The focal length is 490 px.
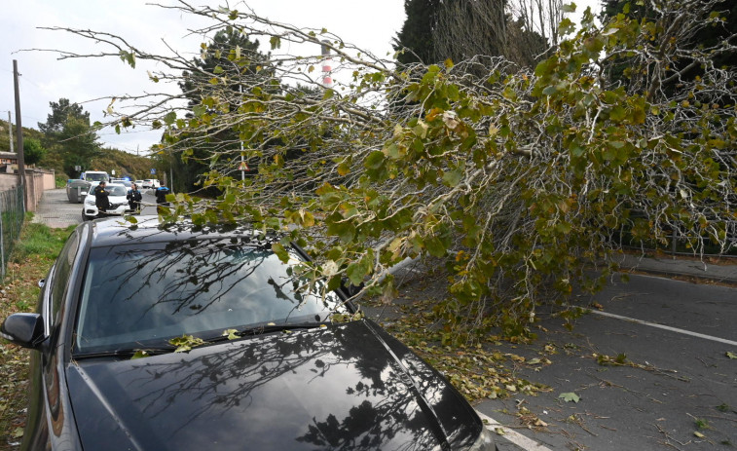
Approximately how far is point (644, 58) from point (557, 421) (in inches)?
213

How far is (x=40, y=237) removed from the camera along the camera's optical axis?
1417 centimetres

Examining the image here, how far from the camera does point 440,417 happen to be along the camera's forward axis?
7.15ft

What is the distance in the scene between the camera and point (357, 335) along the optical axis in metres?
2.82

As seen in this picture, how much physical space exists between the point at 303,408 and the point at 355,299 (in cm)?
131

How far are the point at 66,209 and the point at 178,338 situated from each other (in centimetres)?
2977

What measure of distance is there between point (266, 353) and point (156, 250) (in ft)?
3.72

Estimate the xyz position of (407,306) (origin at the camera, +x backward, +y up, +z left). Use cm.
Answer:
(-789, -131, -63)

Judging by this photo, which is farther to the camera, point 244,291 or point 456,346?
point 456,346

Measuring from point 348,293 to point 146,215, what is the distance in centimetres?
188

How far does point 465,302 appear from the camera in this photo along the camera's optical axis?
3928 millimetres

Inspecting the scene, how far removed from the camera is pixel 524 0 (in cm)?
1309

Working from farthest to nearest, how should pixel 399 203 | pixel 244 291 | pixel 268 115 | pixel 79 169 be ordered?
pixel 79 169
pixel 268 115
pixel 399 203
pixel 244 291

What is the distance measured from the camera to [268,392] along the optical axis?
2189mm

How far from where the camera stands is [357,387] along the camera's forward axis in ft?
7.55

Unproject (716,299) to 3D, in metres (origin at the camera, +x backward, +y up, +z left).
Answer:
(-8.09, -1.23, -5.79)

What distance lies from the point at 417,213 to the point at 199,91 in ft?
12.2

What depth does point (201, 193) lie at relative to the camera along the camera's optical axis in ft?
27.6

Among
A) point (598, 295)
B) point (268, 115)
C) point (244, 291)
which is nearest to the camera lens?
point (244, 291)

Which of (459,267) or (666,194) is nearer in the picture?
(459,267)

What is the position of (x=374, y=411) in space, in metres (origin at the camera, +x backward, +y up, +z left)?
(-2.14, -0.82, -0.03)

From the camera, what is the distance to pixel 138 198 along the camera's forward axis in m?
19.8
